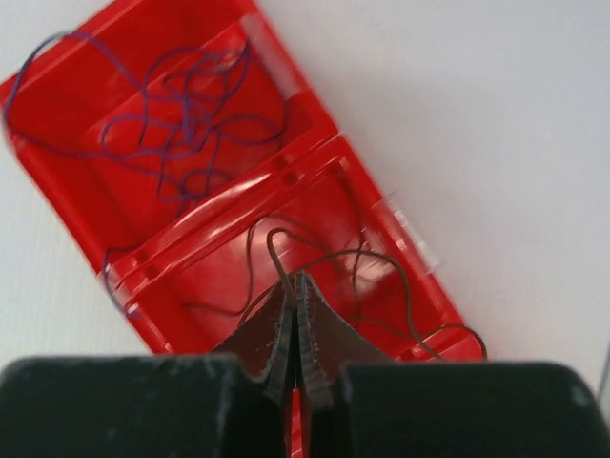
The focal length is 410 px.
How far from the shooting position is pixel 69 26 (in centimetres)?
28.5

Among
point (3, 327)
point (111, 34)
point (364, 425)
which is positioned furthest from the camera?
point (3, 327)

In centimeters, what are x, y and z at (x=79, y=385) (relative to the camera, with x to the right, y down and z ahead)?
(-1.8, 1.2, 3.1)

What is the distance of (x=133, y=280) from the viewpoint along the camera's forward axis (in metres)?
0.218

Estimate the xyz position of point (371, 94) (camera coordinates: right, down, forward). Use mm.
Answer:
(45, -91, 280)

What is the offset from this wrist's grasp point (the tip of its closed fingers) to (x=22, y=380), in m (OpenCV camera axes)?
(-0.019, -0.007, -0.117)

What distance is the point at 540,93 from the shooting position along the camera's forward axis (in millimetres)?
276

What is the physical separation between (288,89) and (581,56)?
8.21 inches

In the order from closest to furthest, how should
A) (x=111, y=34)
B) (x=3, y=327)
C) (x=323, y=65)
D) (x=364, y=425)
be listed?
1. (x=364, y=425)
2. (x=111, y=34)
3. (x=323, y=65)
4. (x=3, y=327)

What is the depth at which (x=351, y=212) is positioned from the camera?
0.282 m

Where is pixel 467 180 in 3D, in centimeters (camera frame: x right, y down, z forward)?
(11.1, -3.3, 28.3)

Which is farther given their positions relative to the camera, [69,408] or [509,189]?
[509,189]

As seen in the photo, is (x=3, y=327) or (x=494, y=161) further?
(x=3, y=327)

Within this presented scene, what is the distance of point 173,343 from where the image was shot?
0.261 m

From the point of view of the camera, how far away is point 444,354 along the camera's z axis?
0.701 ft

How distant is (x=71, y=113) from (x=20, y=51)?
0.083m

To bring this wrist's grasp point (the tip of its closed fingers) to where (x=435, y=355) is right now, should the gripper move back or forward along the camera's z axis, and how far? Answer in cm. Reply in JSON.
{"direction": "forward", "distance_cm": 6.4}

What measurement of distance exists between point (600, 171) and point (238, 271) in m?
0.256

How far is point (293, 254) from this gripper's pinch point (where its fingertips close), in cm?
13.8

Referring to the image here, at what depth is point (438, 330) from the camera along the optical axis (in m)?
0.214

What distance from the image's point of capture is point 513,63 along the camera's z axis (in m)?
0.275

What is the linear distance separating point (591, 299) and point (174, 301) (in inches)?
11.41

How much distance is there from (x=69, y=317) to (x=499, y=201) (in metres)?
0.321

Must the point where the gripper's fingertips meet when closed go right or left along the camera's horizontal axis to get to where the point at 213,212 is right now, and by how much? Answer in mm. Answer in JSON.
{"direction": "left", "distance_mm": 45}

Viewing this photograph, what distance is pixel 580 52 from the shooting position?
0.273 m

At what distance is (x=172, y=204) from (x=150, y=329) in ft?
0.282

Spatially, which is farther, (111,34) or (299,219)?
(299,219)
